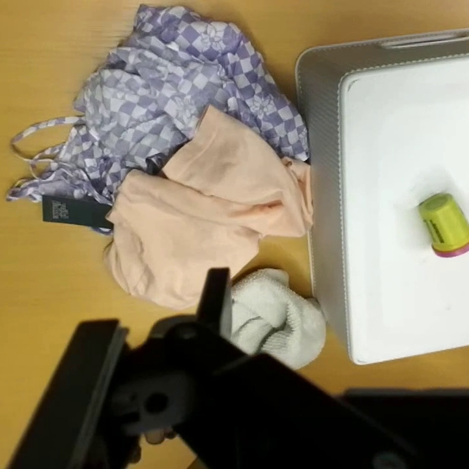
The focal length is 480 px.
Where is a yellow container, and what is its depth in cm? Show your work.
Pixel: (447, 225)
Opposite edges: (426, 199), (464, 253)
Apparent span = √((464 − 426)² + (253 − 199)²) = 66 px
True span ≈ 6.8 cm
Distance = focal length × true span / apparent span = 480 × 6.8 / 66 = 49.5 cm
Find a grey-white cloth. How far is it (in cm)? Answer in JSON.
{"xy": [279, 320], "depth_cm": 68.0}
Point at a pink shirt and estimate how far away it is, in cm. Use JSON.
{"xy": [201, 215], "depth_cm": 55.4}
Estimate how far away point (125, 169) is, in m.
0.56
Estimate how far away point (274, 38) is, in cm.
56.9
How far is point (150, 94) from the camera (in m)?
0.51
